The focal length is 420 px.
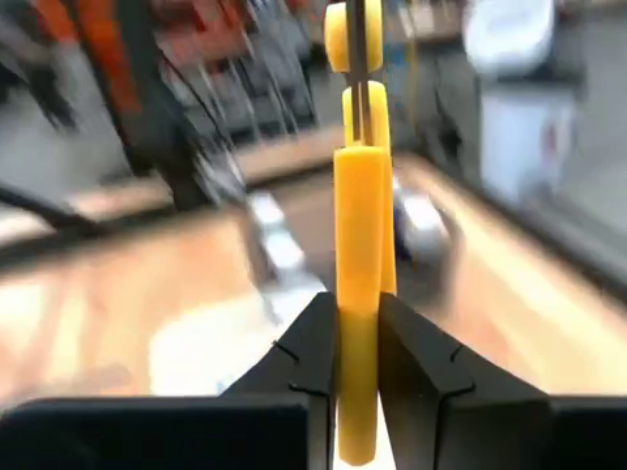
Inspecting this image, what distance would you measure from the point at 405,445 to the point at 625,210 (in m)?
2.31

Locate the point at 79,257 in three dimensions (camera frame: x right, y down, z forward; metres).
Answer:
(-0.323, 0.032, 0.575)

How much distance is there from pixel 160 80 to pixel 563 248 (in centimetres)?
52.9

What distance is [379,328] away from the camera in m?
0.09

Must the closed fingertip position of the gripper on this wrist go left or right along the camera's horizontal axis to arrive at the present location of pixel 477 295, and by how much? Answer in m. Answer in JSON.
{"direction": "right", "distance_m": 0.154}

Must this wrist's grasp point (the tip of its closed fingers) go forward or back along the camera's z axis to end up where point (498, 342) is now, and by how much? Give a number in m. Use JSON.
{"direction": "forward", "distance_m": 0.262}

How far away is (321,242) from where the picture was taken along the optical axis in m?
0.51

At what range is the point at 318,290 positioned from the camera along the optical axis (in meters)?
0.34

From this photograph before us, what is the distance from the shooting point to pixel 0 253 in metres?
0.58

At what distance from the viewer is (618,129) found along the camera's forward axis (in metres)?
2.57

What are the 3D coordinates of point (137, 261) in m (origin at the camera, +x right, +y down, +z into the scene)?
(-0.231, 0.035, 0.550)

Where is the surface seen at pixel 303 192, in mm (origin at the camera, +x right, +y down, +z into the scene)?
(-15, -66, 654)

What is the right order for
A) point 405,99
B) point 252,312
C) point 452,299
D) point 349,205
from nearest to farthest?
point 349,205
point 252,312
point 452,299
point 405,99

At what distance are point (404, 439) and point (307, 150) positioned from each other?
2.245 feet

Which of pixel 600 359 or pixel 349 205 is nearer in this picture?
pixel 349 205

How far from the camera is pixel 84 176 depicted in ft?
8.77

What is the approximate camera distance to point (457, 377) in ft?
0.21

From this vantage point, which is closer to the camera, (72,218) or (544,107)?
(72,218)

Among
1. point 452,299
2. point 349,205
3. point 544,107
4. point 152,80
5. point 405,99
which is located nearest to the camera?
point 349,205

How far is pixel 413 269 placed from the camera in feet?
1.25

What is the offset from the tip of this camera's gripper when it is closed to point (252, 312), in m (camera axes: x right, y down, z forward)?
(-0.059, 0.044, 0.233)

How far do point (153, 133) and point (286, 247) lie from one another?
1.037 feet

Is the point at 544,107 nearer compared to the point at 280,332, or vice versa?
the point at 280,332

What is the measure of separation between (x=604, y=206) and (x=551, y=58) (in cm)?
76.8

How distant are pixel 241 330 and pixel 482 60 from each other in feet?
6.85

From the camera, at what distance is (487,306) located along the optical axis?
40.8cm

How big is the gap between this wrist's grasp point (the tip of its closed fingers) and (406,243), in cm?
28.5
